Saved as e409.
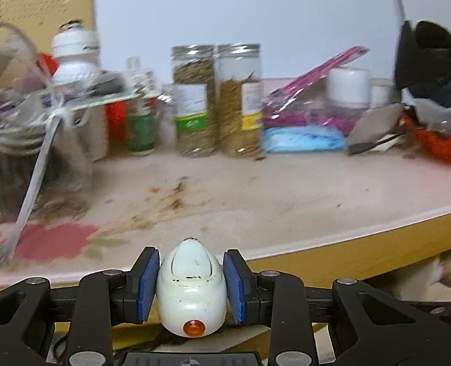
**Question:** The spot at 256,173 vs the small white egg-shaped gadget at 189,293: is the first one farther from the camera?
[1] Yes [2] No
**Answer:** 1

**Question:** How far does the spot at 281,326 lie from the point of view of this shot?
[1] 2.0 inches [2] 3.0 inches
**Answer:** 2

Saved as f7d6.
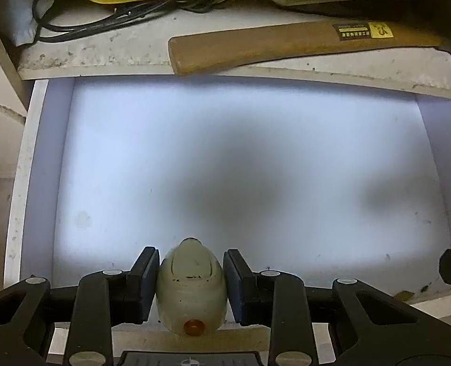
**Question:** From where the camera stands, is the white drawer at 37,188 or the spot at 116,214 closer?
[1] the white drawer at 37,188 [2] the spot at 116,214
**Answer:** 1

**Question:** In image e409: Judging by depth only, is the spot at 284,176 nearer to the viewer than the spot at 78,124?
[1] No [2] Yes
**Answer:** 1

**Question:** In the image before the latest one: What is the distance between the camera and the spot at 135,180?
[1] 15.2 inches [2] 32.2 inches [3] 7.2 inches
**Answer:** 1

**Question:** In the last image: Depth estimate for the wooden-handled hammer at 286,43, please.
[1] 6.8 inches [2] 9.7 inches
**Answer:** 2

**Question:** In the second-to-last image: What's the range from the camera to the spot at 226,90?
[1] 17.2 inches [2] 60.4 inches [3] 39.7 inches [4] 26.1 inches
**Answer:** 1

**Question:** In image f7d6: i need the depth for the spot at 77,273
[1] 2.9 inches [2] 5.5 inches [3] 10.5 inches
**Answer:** 3

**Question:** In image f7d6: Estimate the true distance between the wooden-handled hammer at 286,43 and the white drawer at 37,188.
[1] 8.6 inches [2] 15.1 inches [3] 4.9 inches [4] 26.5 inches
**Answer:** 1

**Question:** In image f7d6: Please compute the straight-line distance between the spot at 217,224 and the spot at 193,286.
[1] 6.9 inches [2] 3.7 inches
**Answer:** 1

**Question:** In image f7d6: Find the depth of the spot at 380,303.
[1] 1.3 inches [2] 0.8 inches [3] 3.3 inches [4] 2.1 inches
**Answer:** 3

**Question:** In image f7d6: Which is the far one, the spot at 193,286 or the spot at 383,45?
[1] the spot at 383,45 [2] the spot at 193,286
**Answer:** 1

